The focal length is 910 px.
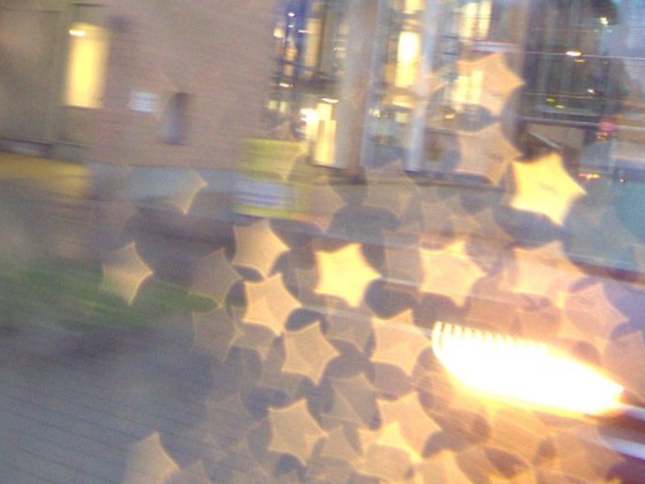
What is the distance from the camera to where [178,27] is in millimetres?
14939

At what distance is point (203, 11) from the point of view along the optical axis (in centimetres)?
1573

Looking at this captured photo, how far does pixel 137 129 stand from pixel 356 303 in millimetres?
7339

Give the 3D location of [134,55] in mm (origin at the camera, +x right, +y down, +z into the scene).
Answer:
(-2916, -2801, 13865)

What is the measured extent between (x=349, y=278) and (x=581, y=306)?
613cm

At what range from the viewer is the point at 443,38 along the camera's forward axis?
39.4m

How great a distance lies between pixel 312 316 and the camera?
23.9 feet

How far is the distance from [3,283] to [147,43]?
8.16 metres

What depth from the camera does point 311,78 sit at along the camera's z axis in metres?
29.9

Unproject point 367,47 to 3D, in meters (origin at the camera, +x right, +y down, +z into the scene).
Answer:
(1.16, -4.93, 24.24)

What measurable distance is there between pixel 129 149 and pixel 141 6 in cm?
218

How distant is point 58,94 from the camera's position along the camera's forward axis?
20.1 meters

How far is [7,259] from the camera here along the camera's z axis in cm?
777

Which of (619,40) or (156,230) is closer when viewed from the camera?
(156,230)

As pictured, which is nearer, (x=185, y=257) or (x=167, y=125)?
(x=185, y=257)

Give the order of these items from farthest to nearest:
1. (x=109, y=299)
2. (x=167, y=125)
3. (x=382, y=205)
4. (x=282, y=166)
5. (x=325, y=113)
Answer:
(x=325, y=113) > (x=382, y=205) > (x=167, y=125) > (x=282, y=166) > (x=109, y=299)

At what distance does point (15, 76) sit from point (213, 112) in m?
6.75

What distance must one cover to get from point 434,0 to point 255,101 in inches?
717

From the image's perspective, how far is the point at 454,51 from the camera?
42458 millimetres

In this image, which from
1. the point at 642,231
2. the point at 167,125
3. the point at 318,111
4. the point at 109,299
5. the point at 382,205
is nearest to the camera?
the point at 642,231

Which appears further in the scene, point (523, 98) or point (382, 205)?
point (523, 98)

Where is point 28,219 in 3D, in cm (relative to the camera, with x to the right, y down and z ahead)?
(-362, -24, 1086)

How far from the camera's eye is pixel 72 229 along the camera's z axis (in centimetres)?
1041
